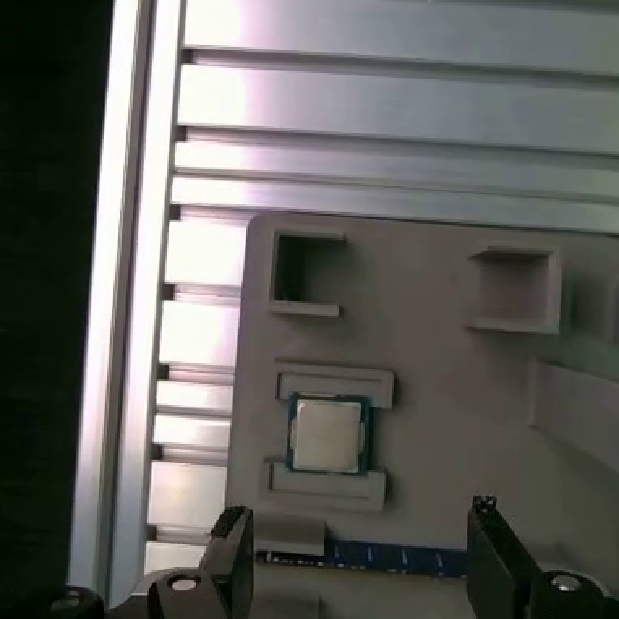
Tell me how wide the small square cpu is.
Looks like 1.5 in.
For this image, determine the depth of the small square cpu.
About 11.6 in.
